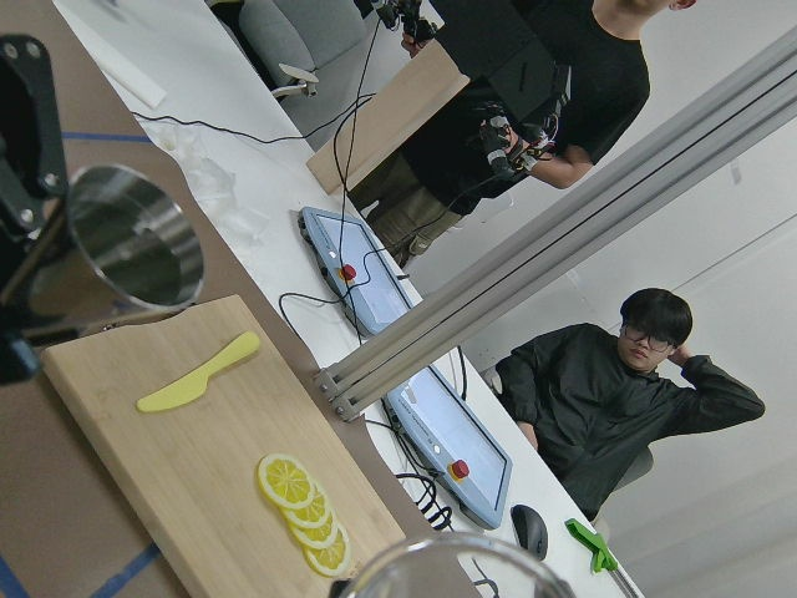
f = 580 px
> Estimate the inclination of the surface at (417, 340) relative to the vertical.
1 degree
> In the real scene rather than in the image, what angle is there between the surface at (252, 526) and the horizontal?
1 degree
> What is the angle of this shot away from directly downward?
66 degrees
